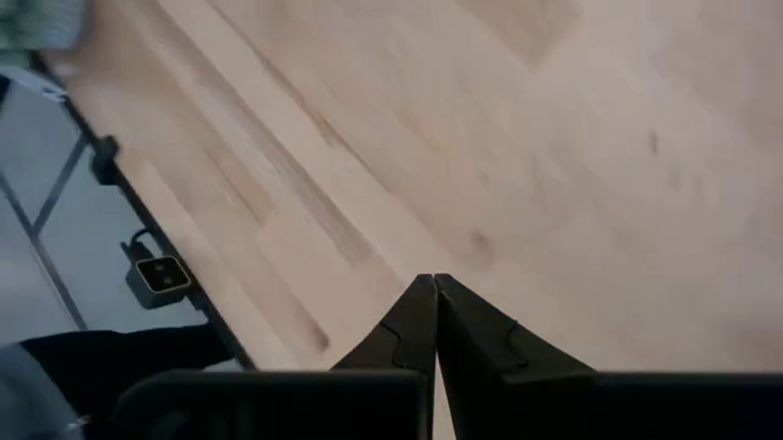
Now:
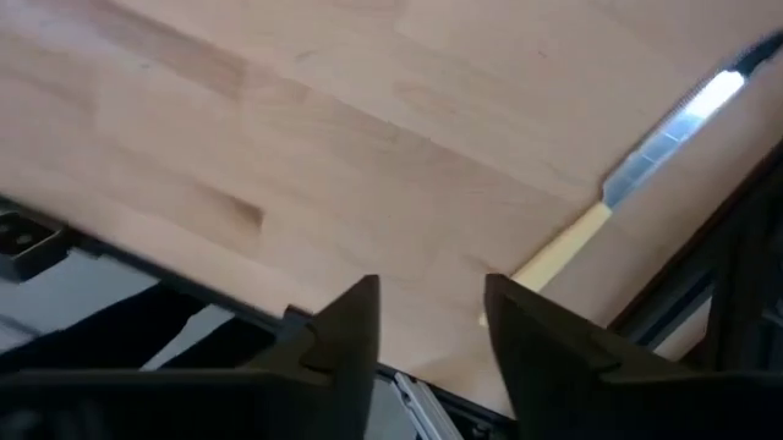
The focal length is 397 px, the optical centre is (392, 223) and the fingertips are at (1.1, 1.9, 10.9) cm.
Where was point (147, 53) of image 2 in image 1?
[313, 212]
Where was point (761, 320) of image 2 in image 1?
out of view
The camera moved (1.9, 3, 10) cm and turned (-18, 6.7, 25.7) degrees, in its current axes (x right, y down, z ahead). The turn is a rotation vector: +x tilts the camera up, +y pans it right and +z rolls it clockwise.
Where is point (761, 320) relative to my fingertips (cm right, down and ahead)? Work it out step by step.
Same point in image 1: out of view, so can't triangulate
Depth by eye ≈ 18.6 cm
Right of the camera ≈ 17.5 cm
Down from the camera ≈ 4.6 cm
Offset = (right, down, depth) − fingertips = (17.5, 4.6, 18.6) − (1.1, 1.9, 10.9) = (16.4, 2.7, 7.7) cm
Between the fingers? no
